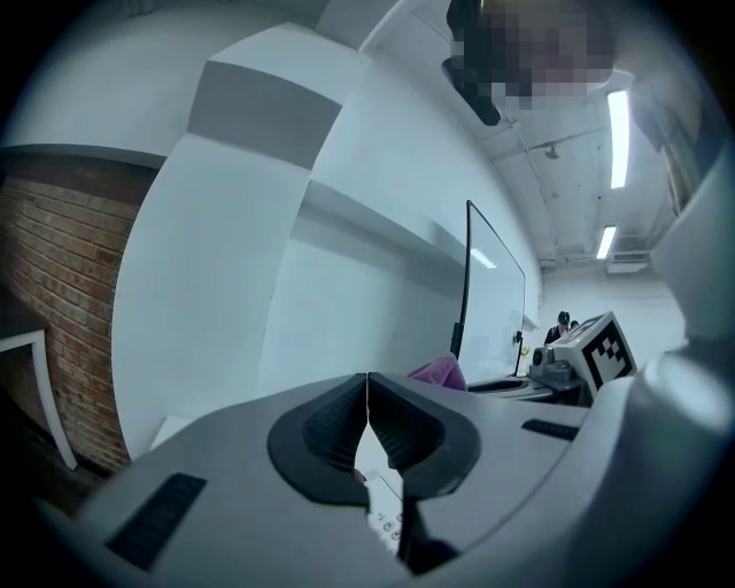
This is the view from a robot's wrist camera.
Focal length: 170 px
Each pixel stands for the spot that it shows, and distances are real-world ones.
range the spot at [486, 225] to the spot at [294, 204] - 919 mm
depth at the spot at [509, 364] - 1021 mm
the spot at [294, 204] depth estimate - 413 mm
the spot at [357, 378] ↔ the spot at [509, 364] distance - 1485 mm
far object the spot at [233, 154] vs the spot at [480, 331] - The spot at [480, 331]
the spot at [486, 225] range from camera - 792 mm
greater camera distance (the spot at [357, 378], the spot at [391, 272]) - The spot at [391, 272]
